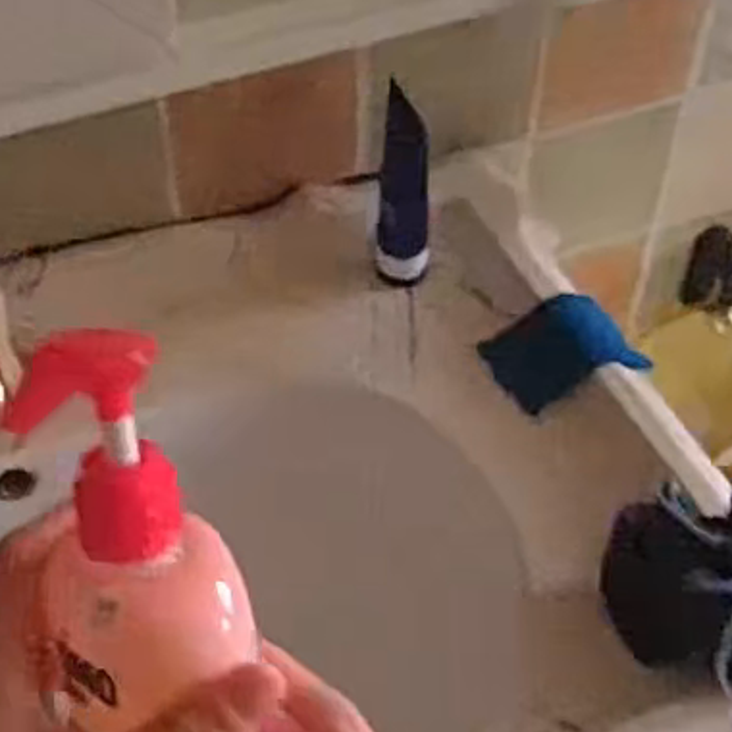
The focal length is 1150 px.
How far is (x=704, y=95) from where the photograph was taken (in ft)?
3.151

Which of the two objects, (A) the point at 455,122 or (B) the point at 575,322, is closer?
(B) the point at 575,322

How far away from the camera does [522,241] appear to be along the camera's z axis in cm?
85.4

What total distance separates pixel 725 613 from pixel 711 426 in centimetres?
66.3

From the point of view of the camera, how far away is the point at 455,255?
842 millimetres

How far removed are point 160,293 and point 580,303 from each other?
298 millimetres

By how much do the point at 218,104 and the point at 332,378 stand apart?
0.212 m

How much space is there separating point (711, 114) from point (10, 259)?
0.588 meters

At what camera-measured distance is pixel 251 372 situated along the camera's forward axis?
2.747 ft

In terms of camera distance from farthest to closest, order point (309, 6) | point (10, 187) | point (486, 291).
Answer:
point (486, 291) > point (10, 187) > point (309, 6)

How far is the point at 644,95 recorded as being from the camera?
0.959 meters

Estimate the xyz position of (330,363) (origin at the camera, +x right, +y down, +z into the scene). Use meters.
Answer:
(-0.027, -0.003, 0.832)

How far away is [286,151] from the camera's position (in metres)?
0.827

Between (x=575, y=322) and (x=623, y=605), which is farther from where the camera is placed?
(x=575, y=322)

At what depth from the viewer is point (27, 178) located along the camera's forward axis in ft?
2.467

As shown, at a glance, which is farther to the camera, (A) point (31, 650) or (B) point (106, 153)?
(B) point (106, 153)

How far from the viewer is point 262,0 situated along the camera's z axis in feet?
2.107

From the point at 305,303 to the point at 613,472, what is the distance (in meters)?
0.249

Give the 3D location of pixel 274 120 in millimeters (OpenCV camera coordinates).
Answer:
(-66, -177, 812)

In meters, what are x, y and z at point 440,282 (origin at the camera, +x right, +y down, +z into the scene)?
(0.053, -0.062, 0.842)

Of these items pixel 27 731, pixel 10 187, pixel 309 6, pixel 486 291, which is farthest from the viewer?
pixel 486 291

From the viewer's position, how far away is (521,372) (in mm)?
800

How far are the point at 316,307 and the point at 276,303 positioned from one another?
30mm
